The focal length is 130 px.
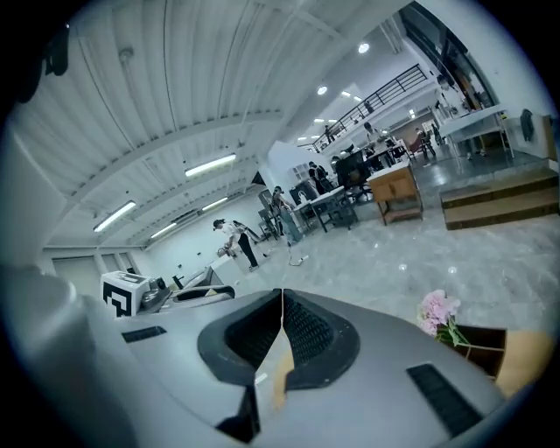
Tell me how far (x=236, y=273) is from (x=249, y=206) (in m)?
2.969

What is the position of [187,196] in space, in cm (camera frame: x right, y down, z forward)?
(-306.3, -91.5, 367.4)

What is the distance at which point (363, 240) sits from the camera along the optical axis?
1.765m

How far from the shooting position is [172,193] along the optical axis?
2883 millimetres

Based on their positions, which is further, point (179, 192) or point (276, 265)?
point (179, 192)

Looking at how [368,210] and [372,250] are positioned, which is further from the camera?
[368,210]

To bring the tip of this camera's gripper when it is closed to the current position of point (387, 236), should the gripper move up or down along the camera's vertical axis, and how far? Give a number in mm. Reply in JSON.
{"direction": "down", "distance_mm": 106}

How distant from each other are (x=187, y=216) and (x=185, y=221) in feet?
0.684

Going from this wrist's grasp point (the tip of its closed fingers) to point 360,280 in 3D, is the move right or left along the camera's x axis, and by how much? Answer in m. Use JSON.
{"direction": "right", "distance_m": 0.789}

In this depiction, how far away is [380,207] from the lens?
1.676 m

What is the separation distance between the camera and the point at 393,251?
47.02 inches

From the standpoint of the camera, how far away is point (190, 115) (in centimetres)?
139.5

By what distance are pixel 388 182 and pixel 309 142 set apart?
13.663 feet

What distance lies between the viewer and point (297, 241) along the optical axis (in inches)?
133.39

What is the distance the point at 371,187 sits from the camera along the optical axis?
5.369ft

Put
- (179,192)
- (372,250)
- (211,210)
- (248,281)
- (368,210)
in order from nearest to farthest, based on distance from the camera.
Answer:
(372,250), (368,210), (248,281), (179,192), (211,210)

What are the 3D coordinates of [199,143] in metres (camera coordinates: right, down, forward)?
(-1.640, -1.589, 2.096)

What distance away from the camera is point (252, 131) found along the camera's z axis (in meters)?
2.677

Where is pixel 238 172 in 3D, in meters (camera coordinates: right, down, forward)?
(-1.495, -1.759, 4.168)

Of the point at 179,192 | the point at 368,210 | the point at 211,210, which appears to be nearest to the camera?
the point at 368,210

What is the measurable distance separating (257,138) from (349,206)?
280.5cm

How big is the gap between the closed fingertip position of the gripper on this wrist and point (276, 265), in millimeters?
2664

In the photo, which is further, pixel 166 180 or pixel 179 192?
pixel 179 192

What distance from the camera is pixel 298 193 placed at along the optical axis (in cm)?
348.8

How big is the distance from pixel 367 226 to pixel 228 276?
2.925 m

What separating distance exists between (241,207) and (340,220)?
365.8 centimetres

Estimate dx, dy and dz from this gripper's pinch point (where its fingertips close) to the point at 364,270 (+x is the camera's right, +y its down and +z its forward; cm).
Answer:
(88.0, 43.9, 112.9)
